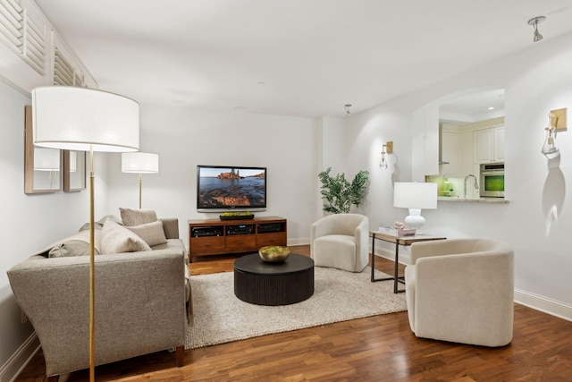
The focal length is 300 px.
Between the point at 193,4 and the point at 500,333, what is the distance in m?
3.35

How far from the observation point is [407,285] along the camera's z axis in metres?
2.45

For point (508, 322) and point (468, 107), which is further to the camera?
point (468, 107)

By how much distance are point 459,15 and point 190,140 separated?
4338 millimetres

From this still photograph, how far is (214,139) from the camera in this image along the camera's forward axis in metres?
5.55

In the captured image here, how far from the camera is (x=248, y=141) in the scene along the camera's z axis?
227 inches

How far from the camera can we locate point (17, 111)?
202 centimetres

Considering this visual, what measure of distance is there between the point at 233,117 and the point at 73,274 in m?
4.44

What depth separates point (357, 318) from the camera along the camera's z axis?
2699mm

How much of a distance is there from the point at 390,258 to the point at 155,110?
4671mm

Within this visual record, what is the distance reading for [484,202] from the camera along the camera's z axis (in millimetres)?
3465

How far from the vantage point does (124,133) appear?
1.45m

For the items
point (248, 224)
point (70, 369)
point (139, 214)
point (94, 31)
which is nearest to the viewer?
point (70, 369)

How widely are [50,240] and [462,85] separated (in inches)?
182

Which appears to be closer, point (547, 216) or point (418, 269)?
point (418, 269)

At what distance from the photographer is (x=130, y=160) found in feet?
13.1

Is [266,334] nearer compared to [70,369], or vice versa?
[70,369]

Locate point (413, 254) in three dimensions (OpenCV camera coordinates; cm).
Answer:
(119, 59, 280)

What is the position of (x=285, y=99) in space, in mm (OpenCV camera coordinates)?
(-7, -1468, 4848)

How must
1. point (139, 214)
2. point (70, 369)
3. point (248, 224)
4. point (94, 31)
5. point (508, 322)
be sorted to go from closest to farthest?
point (70, 369), point (508, 322), point (94, 31), point (139, 214), point (248, 224)

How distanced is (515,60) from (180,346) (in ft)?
13.5

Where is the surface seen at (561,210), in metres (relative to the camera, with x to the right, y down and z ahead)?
(2.55, 0.18, 2.78)

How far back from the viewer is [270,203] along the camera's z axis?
233 inches
